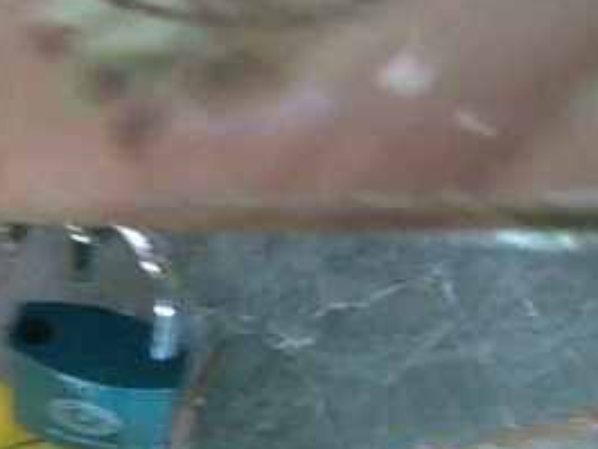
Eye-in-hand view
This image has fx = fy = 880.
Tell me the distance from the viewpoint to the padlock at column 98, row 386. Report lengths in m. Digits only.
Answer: 0.127
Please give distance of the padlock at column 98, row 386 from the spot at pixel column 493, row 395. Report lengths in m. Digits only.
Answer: 0.062
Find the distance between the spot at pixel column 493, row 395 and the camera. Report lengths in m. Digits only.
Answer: 0.143
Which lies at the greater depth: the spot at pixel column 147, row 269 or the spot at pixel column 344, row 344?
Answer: spot at pixel column 147, row 269
